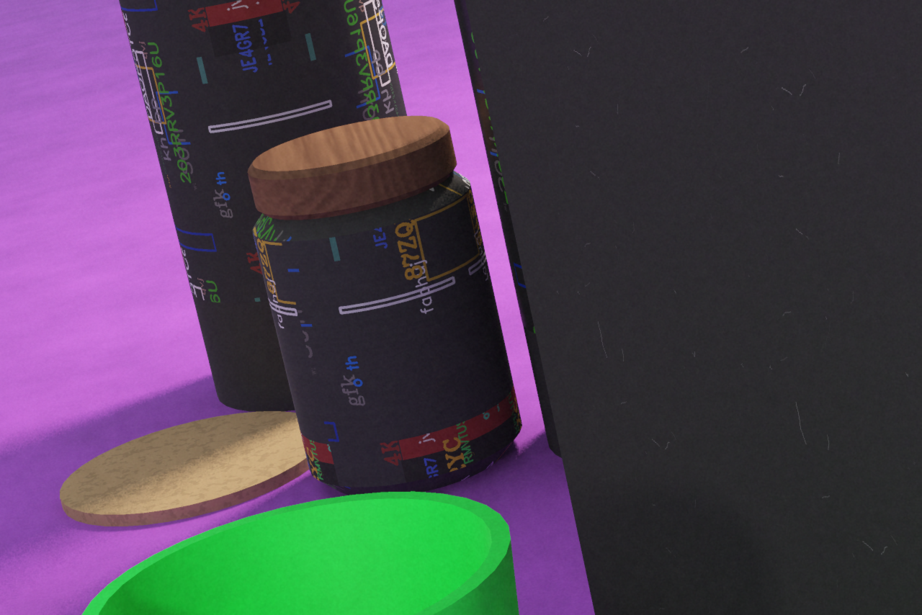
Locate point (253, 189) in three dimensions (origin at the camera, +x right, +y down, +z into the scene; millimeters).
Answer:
(-62, -35, 743)

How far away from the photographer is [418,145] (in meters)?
0.728

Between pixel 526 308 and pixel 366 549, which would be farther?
pixel 526 308

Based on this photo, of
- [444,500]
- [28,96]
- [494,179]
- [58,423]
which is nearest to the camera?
[444,500]

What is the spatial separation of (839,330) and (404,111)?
1.516ft

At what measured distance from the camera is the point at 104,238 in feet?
3.911

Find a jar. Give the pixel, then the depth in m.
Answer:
(384, 306), 0.728 m

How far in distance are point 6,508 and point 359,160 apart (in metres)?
0.189

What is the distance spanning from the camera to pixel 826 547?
0.448 meters

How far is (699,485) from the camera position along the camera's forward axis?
493 mm

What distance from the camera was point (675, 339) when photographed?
482mm

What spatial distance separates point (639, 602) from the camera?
1.776 ft

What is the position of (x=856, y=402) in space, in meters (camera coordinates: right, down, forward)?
(0.067, 0.016, 0.421)

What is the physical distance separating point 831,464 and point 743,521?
46mm

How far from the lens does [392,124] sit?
761mm

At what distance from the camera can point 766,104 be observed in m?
0.419

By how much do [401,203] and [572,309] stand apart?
20.6cm

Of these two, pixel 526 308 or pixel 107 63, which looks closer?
pixel 526 308
